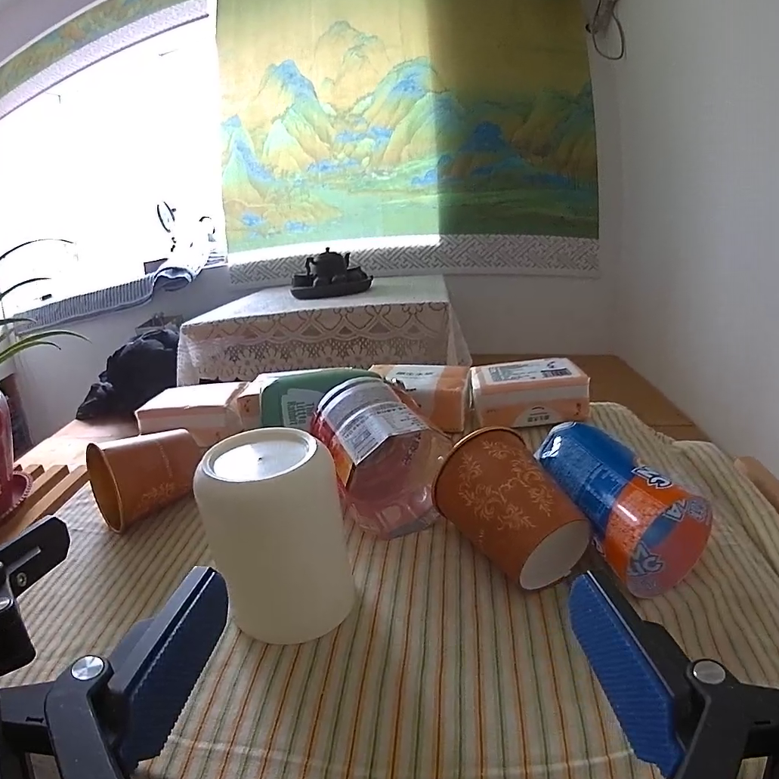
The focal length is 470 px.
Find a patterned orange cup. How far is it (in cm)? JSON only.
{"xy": [493, 490], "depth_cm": 25.9}
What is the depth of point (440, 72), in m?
1.328
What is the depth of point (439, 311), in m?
1.066
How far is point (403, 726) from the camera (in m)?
0.182
